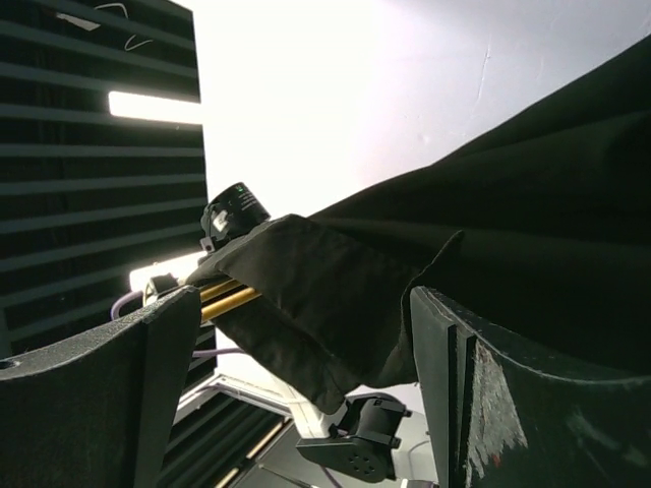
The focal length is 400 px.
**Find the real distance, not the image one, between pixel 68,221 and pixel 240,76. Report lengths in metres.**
1.636

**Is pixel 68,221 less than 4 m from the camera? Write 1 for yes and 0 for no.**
1

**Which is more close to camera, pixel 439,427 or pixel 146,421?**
pixel 146,421

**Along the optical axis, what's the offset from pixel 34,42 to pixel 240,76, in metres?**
-1.000

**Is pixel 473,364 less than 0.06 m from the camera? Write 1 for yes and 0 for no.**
0

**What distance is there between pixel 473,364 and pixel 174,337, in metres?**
0.080

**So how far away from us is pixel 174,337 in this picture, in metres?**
0.113

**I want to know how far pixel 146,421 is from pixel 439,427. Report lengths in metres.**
0.082

